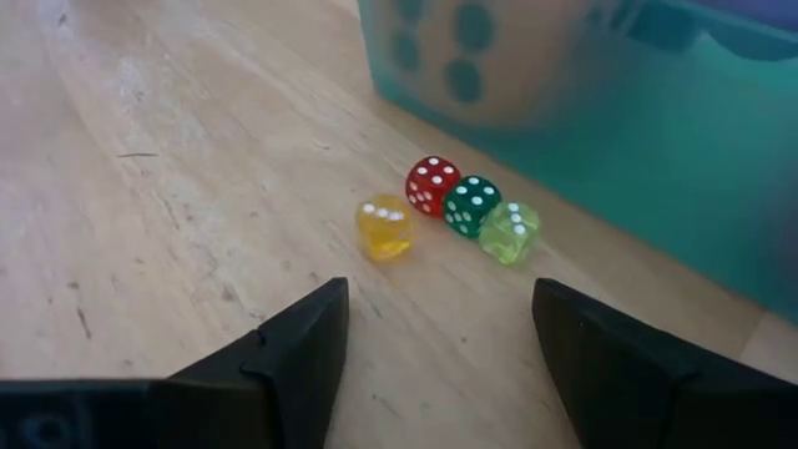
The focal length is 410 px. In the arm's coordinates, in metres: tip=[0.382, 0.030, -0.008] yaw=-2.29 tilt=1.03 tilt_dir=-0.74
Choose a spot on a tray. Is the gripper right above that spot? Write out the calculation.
Tray: pixel (599, 112)
Spot straight below the gripper: (437, 312)
Error right in the image ≈ 0.043 m
Error up in the image ≈ 0.042 m
Image right, in the arm's axes = (cos(yaw), sin(yaw)) = (cos(-2.29), sin(-2.29)) = (-0.659, -0.752)
Image up, in the arm's axes = (-sin(yaw), cos(yaw)) = (0.752, -0.659)
Move = error right * image right + error up * image up = 0.043 * (-0.659, -0.752) + 0.042 * (0.752, -0.659) = (0.003, -0.060) m
Goal = tip + move = (0.382, 0.030) + (0.003, -0.060) = (0.385, -0.030) m
Length of the move = sqrt(0.003^2 + (-0.060)^2) = 0.060 m
Lined up (within 0.02 m)? 0.060 >= 0.02, so no
